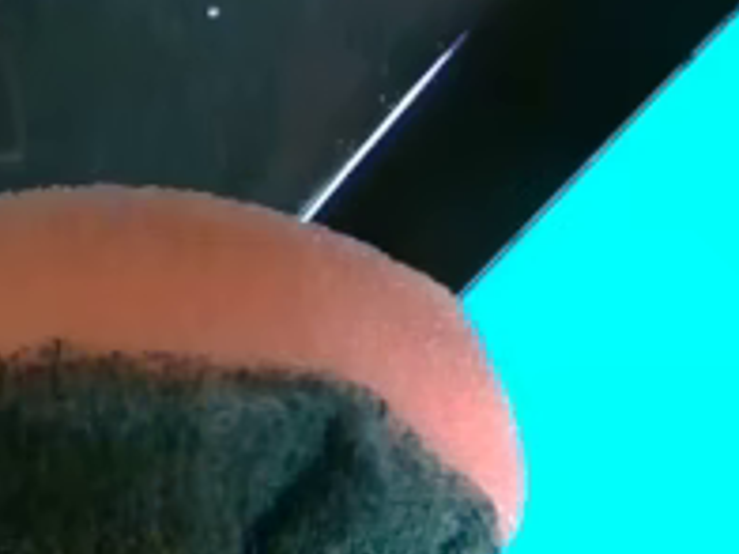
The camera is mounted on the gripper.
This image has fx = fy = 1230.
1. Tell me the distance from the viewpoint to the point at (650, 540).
29.7 cm
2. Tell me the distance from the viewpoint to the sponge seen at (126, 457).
6.6 cm
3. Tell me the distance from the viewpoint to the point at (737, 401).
28.7 cm
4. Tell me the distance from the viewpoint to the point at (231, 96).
21.9 cm
